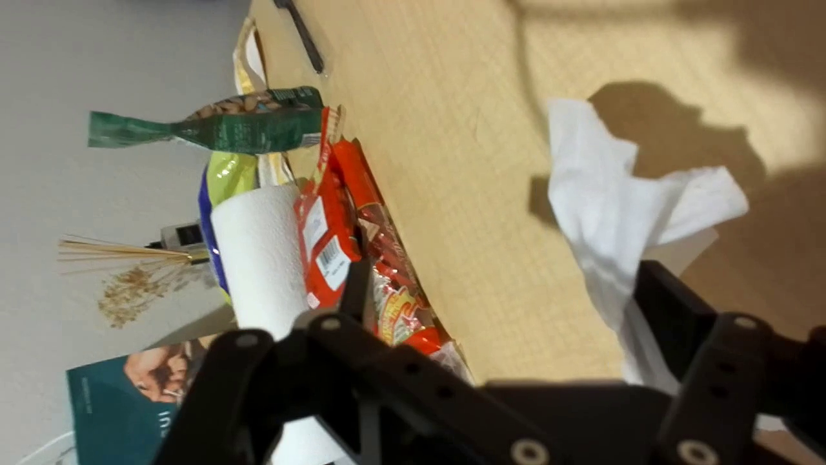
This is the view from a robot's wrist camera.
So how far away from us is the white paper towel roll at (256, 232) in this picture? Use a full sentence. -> In camera coordinates, the white paper towel roll at (256, 232) has a depth of 18.8 inches.
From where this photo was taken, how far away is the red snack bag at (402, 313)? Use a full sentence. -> Looking through the camera, the red snack bag at (402, 313) is about 14.3 inches away.
